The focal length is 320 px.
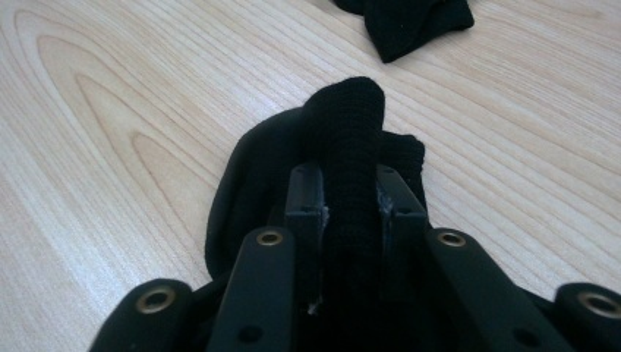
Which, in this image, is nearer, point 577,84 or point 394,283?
point 394,283

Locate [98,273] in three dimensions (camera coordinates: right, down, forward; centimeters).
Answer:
(-7.2, 3.3, 10.7)

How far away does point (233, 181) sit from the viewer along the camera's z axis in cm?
9.8

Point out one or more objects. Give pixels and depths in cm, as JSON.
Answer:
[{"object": "small black sock", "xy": [344, 110], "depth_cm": 9.0}]

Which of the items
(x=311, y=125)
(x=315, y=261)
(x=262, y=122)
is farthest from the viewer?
(x=262, y=122)

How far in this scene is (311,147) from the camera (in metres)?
0.096

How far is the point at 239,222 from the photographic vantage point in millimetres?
93

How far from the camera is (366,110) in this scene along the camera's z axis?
0.295 feet

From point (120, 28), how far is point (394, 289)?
0.604 ft

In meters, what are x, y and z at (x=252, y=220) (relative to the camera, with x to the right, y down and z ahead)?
(-0.017, 0.013, 0.094)

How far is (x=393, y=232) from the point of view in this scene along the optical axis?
0.073 meters

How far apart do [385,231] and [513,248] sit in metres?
0.069

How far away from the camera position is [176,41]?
0.163m

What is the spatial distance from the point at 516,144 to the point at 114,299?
16.5 cm

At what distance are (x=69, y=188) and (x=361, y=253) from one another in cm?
11.6

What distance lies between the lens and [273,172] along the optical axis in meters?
0.096

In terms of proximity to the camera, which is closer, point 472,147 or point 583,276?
point 583,276

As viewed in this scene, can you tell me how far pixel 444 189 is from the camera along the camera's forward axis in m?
0.125
